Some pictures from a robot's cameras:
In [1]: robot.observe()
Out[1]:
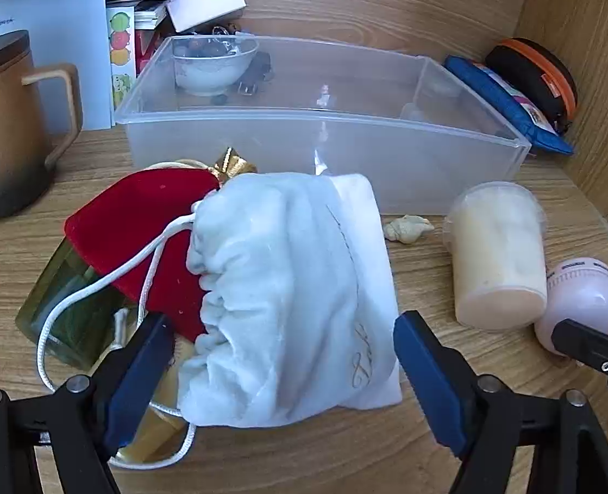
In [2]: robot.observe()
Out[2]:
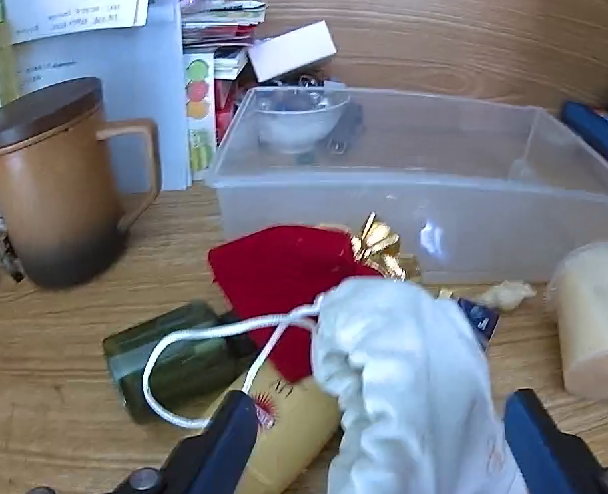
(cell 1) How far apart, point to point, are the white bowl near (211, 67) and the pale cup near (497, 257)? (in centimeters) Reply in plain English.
It comes to 26.8cm.
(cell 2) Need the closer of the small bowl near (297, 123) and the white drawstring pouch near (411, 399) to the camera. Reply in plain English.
It looks like the white drawstring pouch is nearer.
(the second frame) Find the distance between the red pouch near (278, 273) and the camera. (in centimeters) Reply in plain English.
I'd say 18.5cm.
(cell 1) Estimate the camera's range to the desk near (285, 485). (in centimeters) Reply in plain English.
11.0cm.
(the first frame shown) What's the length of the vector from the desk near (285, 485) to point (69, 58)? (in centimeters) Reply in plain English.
That's roughly 32.6cm.
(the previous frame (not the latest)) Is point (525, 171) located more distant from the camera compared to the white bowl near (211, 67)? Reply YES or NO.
YES
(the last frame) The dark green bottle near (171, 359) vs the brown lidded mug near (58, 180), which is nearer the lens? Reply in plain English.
Going with the dark green bottle.
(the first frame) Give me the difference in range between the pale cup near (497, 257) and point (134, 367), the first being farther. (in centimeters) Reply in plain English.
It's 7.1cm farther away.
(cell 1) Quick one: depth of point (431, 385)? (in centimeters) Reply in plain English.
I'd say 8.2cm.
